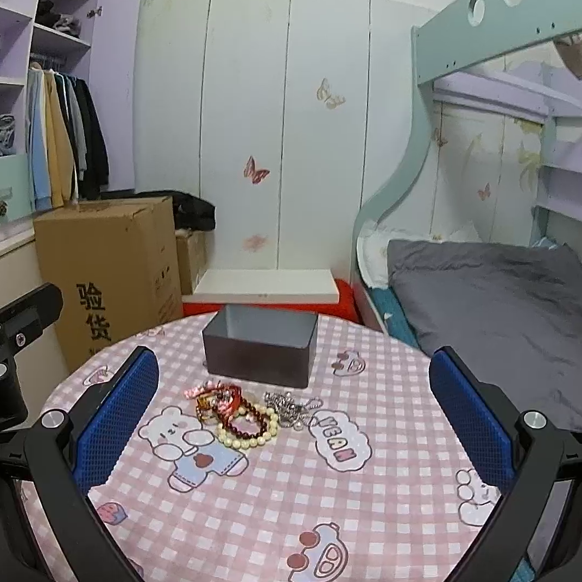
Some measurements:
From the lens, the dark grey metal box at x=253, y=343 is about 0.406m away.
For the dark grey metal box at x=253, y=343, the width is 0.145m.
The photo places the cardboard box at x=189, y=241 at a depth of 1.338m.
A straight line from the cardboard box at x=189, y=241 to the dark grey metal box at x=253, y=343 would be 1.017m long.
